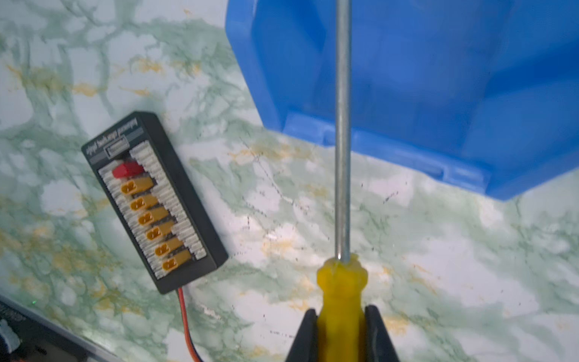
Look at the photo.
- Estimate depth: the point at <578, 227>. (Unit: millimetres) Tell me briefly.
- The distance from the camera to the point at <578, 227> is 163 millimetres.
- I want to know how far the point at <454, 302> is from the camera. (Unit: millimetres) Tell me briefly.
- Relative to the camera, the point at <454, 302> sits at a depth of 201 millimetres.
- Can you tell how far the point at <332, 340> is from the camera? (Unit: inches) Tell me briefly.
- The estimated depth of the point at <332, 340> from the camera is 3.1 inches.
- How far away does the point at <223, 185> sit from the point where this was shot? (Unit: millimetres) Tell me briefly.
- The point at <223, 185> sits 245 millimetres from the camera.
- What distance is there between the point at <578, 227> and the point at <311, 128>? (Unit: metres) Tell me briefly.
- distance from the point at <578, 227> to the point at <311, 128> is roughly 0.220 metres
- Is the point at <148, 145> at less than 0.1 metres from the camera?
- no
